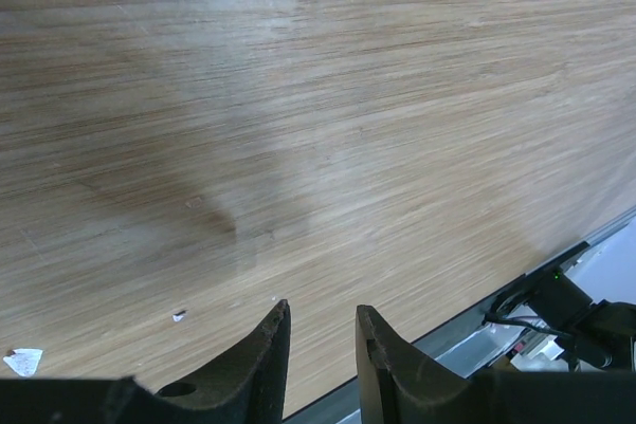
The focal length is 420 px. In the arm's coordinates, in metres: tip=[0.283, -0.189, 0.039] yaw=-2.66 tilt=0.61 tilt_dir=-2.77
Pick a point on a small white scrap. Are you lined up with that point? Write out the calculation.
Small white scrap: pixel (23, 362)
Where the gripper would land, going straight down: (282, 253)
Error right in the image ≈ -0.089 m
Error up in the image ≈ 0.011 m (measured in the arm's xy plane; from this camera angle, the point appears below the landing spot)
Image right, in the arm's axes = (cos(yaw), sin(yaw)) = (cos(-2.66), sin(-2.66)) = (-0.886, -0.463)
Image up, in the arm's axes = (-sin(yaw), cos(yaw)) = (0.463, -0.886)
Move = error right × image right + error up × image up = -0.089 × (-0.886, -0.463) + 0.011 × (0.463, -0.886) = (0.084, 0.031) m
New position = tip + move = (0.283, -0.189) + (0.084, 0.031) = (0.367, -0.158) m
Distance to move = √(0.084² + 0.031²) = 0.090 m
Lined up (within 0.02 m)? 0.090 ≥ 0.02, so no
